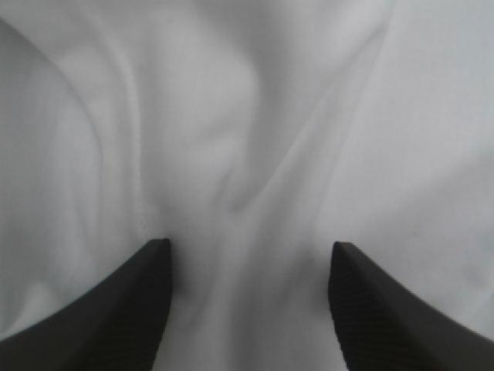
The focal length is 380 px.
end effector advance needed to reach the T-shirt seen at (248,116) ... 1.6 centimeters
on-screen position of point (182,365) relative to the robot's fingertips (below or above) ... below
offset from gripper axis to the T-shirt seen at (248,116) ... 0.1 centimeters to the left and 4.6 centimeters up
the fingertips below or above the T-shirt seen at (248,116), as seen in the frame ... below
